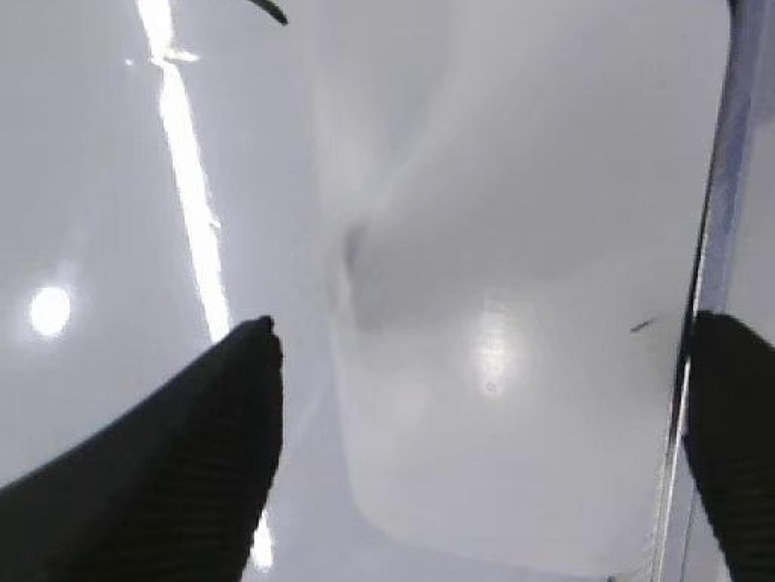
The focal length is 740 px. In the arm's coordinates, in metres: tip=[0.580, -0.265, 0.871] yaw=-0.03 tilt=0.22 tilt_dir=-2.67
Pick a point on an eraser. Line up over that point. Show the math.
Eraser: at (513, 220)
Spot straight below the gripper: (489, 330)
Offset right in the picture: about 0.004 m
Offset up in the picture: about 0.022 m
Picture right, in the arm's axes = (cos(yaw), sin(yaw)) = (cos(-0.03), sin(-0.03)) = (1.000, -0.030)
Picture up, in the arm's axes = (-sin(yaw), cos(yaw)) = (0.030, 1.000)
Move = offset right * picture right + offset up * picture up = 0.004 * (1.000, -0.030) + 0.022 * (0.030, 1.000) = (0.005, 0.022) m
New position = tip + move = (0.580, -0.265) + (0.005, 0.022) = (0.585, -0.243) m
Distance to move = sqrt(0.005^2 + 0.022^2) = 0.023 m
Lined up before moving (within 0.02 m)? 0.023 >= 0.02, so no
